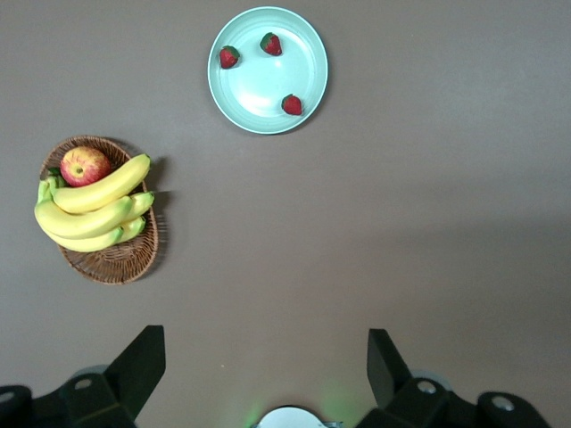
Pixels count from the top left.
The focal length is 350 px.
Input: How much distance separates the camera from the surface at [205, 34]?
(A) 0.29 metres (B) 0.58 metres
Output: (B)
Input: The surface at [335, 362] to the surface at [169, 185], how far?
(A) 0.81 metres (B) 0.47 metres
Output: (B)
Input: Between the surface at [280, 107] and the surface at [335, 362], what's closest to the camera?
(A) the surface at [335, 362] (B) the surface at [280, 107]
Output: (B)
